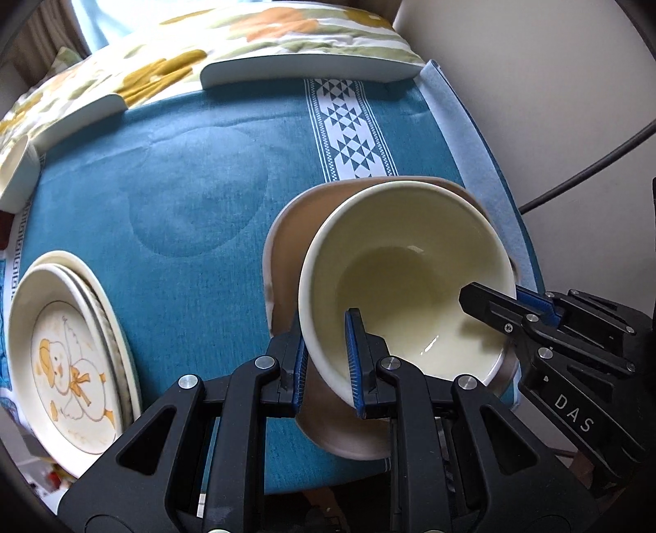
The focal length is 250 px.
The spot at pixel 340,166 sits 8.1 in from the camera.
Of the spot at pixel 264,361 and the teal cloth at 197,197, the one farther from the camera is the teal cloth at 197,197.
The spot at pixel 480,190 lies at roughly 7.9 in from the camera.
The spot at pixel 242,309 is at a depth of 6.2 in.
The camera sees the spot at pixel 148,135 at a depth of 7.4 in.
